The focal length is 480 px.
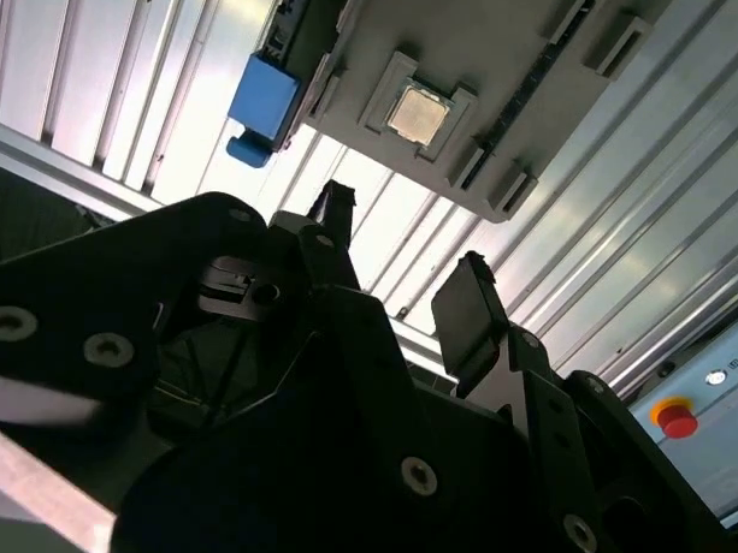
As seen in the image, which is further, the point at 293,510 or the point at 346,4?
the point at 346,4

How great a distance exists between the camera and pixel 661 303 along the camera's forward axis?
41.6 centimetres

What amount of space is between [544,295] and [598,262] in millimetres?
52

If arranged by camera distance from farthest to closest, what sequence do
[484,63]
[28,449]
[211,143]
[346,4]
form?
[211,143] → [484,63] → [346,4] → [28,449]

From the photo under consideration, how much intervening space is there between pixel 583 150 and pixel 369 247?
18.0cm

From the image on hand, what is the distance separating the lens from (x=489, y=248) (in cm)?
39.7

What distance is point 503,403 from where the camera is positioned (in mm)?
103

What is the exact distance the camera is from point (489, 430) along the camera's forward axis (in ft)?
0.295

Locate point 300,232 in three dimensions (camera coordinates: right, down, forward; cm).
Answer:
(-1.7, -1.1, 11.6)

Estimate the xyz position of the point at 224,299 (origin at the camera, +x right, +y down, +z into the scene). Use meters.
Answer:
(-0.031, 0.005, 0.103)

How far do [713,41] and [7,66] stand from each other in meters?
0.485

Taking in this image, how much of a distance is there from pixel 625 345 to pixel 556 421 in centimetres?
40.9

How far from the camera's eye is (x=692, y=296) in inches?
16.18

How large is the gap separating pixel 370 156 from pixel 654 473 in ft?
0.949

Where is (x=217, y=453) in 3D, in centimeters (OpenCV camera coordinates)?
(-2.0, 2.4, 6.4)

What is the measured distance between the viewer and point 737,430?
44.7 centimetres

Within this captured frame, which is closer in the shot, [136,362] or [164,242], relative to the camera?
[136,362]

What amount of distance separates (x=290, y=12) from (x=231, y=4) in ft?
0.559

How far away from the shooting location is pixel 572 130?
13.13 inches

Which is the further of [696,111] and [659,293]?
[659,293]

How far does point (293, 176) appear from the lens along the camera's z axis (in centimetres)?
37.0

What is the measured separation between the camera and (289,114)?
0.191 meters

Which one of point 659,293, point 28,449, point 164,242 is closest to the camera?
point 28,449
